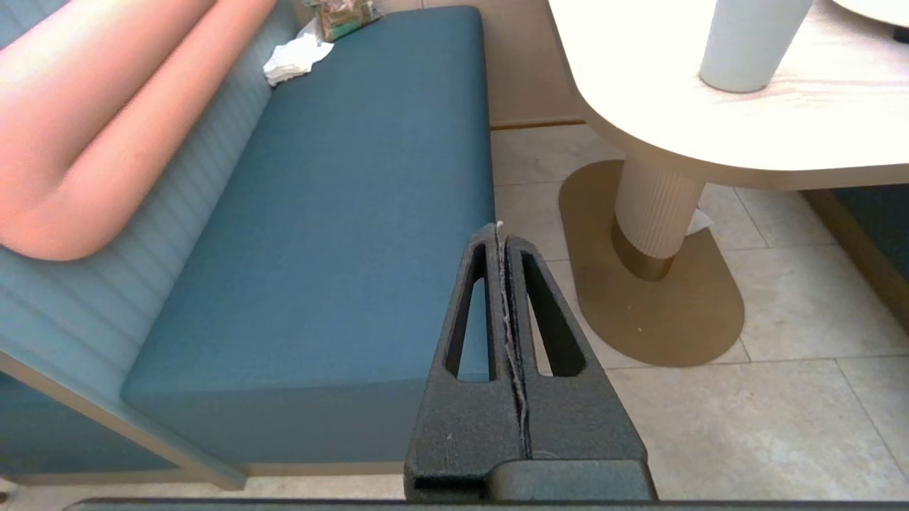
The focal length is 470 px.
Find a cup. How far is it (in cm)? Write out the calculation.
Location: (755, 25)
Endpoints: (710, 31), (786, 49)
Size in the image = sqrt((786 - 710)**2 + (49 - 31)**2) = 78 px
Physical size ~ 6.1 cm
Depth = focal length * physical size / size in the image = 470 * 6.1 / 78 = 36.8 cm
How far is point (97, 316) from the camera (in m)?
0.559
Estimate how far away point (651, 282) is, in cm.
120.5
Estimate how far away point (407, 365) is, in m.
0.550
